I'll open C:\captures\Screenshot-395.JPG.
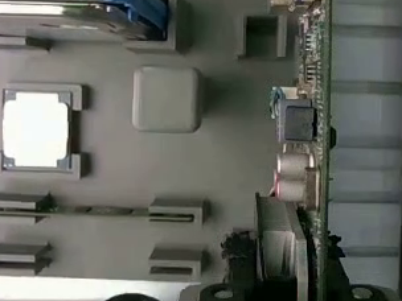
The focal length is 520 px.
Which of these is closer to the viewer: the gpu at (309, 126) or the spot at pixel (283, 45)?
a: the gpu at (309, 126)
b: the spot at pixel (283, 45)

a

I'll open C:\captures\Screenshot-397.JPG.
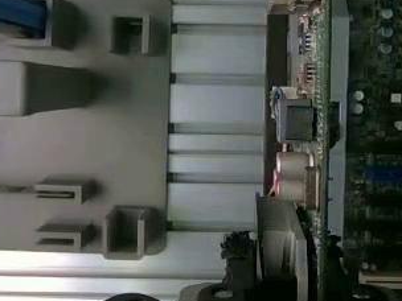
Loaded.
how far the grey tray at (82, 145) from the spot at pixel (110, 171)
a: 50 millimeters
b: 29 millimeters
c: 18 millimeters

b

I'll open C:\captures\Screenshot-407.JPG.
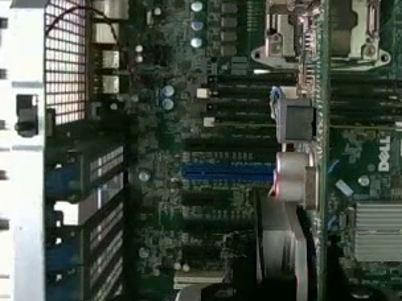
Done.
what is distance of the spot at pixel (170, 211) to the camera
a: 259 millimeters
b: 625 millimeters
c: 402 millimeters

c

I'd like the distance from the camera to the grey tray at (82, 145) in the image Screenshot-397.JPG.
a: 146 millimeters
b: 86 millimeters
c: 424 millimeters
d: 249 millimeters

c

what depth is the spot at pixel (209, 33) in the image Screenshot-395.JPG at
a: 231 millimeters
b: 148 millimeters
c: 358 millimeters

c

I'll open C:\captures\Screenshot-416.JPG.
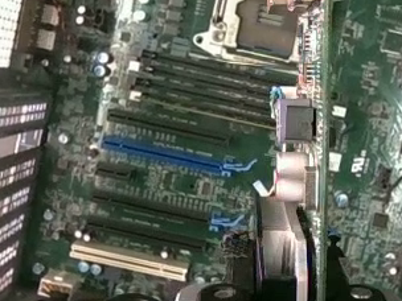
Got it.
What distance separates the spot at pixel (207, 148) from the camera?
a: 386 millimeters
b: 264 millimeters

a

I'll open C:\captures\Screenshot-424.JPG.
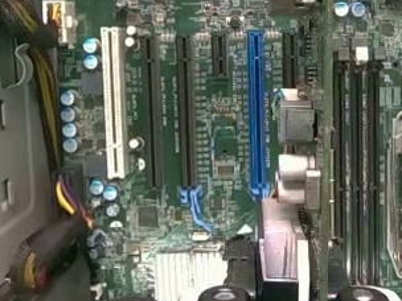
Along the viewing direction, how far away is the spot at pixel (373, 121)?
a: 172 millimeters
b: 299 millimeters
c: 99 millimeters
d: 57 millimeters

b

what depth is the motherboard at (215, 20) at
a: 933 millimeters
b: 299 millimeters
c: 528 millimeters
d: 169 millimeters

b

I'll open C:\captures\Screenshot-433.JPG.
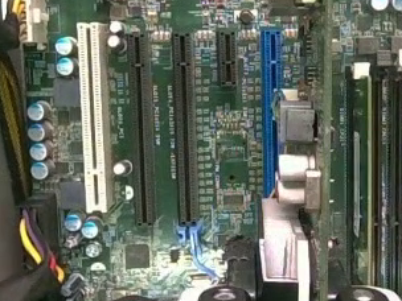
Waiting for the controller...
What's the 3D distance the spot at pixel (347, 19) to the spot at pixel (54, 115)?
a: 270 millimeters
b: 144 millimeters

b

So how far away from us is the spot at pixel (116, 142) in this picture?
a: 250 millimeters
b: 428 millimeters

a

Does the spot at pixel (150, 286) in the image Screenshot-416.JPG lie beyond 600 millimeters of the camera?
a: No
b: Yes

a

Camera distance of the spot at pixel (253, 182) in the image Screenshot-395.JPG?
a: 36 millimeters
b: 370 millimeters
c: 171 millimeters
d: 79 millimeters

b

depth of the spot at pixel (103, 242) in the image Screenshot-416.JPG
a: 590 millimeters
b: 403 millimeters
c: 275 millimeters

b

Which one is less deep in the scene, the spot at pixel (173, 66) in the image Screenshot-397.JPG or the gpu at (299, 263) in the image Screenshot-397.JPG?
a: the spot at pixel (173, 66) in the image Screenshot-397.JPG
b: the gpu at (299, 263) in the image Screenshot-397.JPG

b

